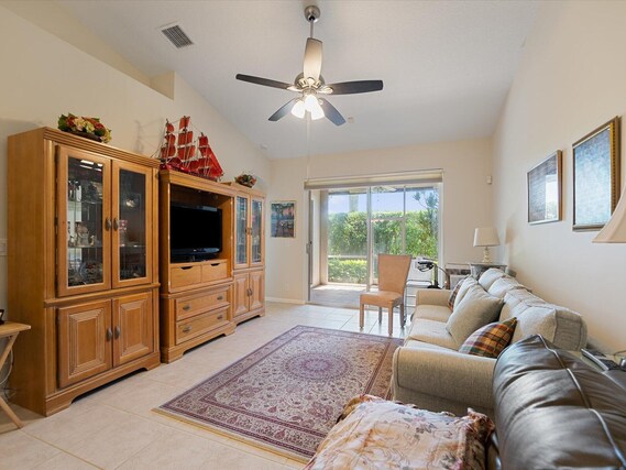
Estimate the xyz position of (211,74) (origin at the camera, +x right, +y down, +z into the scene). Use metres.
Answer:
(-1.25, -1.99, 3.65)

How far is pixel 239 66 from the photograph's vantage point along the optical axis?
3484mm

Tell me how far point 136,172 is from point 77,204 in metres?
0.57

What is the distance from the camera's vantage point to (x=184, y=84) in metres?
3.80

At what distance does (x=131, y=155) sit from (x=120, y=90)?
1.00 m

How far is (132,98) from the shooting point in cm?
320

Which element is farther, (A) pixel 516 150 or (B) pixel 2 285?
(A) pixel 516 150

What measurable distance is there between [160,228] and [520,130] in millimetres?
3893

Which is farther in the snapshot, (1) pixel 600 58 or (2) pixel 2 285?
(2) pixel 2 285

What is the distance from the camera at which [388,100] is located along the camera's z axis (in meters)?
3.82

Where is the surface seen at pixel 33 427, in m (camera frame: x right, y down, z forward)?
(-1.83, 1.26, 1.94)

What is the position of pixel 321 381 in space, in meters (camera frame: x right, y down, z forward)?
(0.08, 1.26, 2.53)

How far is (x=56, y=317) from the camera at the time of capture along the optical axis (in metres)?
2.11

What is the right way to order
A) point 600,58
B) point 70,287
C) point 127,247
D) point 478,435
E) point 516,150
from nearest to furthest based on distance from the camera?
point 478,435, point 600,58, point 70,287, point 127,247, point 516,150

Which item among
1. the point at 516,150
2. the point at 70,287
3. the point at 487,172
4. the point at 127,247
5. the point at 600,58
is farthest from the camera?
the point at 487,172

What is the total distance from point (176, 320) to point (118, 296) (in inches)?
26.3

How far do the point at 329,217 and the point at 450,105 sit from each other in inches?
139

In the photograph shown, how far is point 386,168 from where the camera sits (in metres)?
4.94

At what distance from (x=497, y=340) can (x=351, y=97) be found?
329cm

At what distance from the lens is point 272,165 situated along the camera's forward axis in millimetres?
5746

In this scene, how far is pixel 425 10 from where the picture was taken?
260 cm

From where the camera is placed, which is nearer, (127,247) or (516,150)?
(127,247)

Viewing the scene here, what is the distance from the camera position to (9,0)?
243cm
